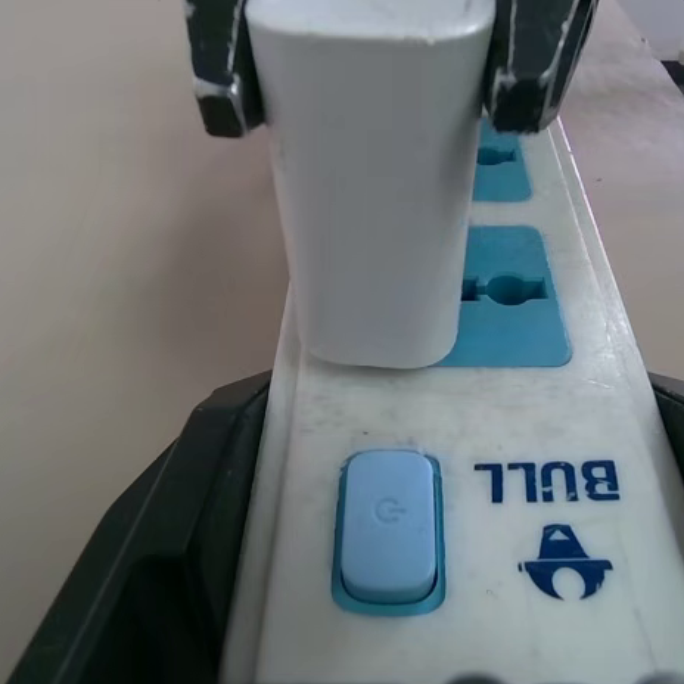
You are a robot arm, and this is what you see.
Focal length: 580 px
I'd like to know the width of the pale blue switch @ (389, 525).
1.2 centimeters.
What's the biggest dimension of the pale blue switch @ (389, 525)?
1.9 centimeters.
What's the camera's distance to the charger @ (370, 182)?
6.7 centimeters.
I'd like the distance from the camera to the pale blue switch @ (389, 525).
7.3 centimeters.
